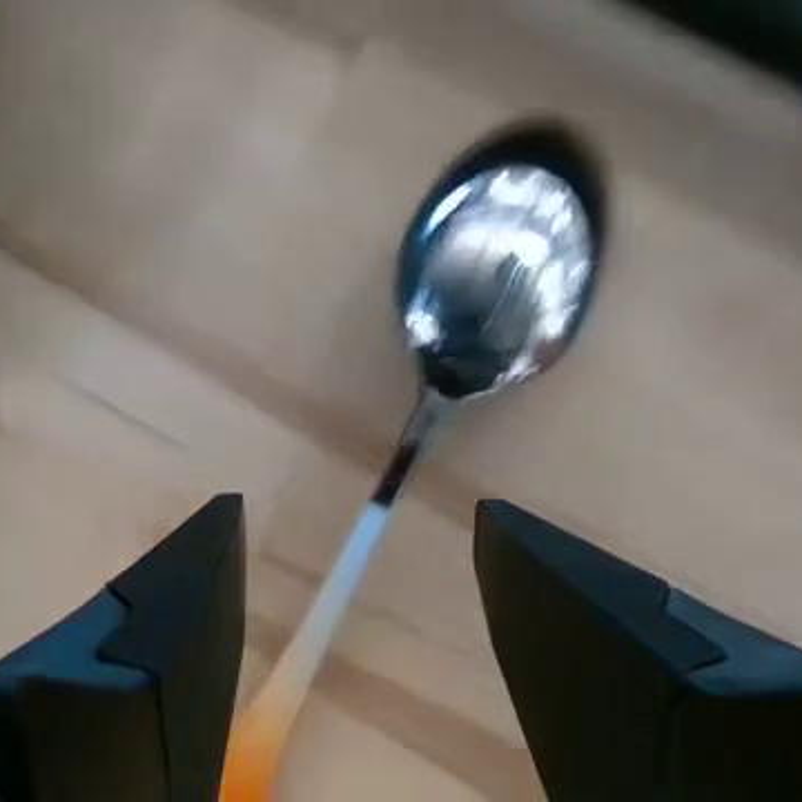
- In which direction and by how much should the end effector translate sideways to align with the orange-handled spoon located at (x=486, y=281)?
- It comes to 0.8 in to the right.
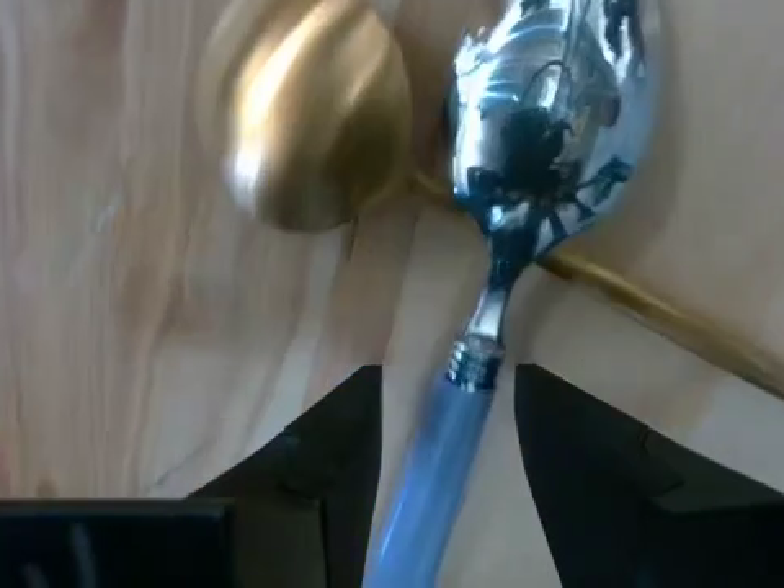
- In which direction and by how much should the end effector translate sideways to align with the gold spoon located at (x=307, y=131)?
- It comes to 1.0 in to the left.
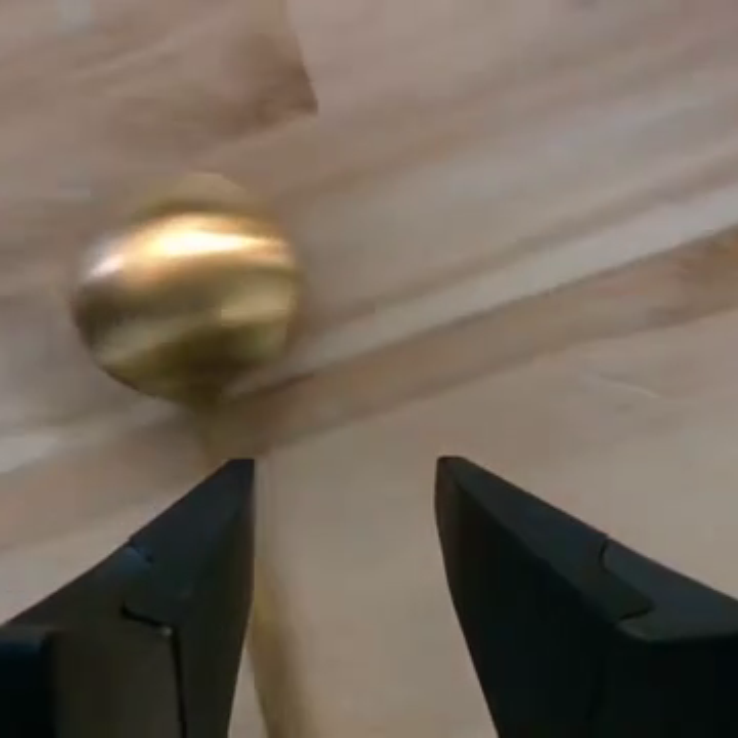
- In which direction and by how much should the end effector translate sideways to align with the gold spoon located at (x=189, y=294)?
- It comes to 1.1 in to the left.
